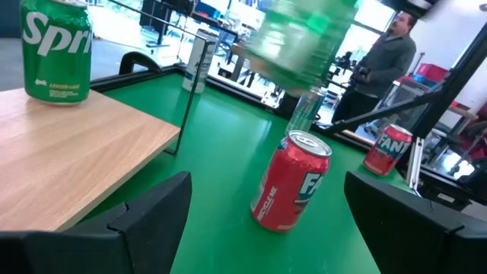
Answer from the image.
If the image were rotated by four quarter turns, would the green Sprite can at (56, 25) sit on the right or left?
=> Left
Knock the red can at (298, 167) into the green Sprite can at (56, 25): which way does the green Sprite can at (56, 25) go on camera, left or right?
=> Left
